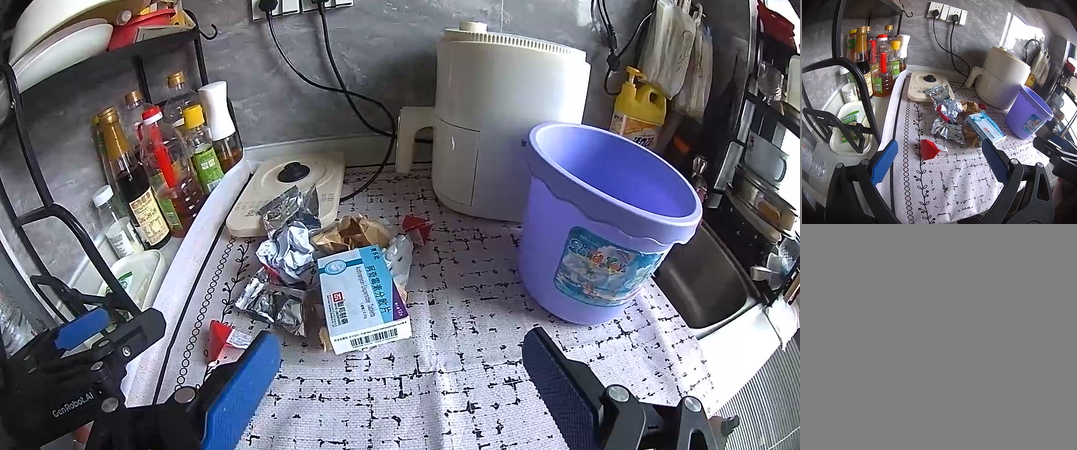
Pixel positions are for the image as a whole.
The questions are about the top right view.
Straight-line distance, the white air fryer at 999,77 to the red wrapper at 928,150: 371 mm.
The difference in camera distance, the white air fryer at 999,77 minus the blue-and-white medicine box at 986,128, is 118 mm.
Taking depth into account, the white container at 865,112 and the purple bucket at 1029,112 are 438 mm apart.
When the purple bucket at 1029,112 and the red wrapper at 928,150 are compared by distance to the camera, the closer is the red wrapper.
Looking through the camera, the white container at 865,112 is about 128 mm away.
In camera coordinates, point 956,135 has a depth of 264 mm.
Point 940,119 has a depth from the camera of 285 mm.
